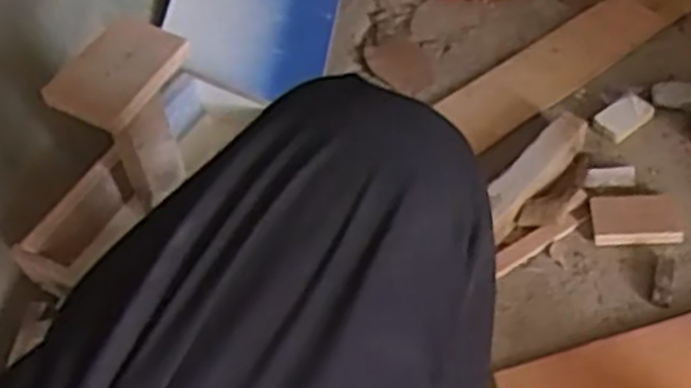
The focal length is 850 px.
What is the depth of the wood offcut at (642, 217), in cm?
94.1
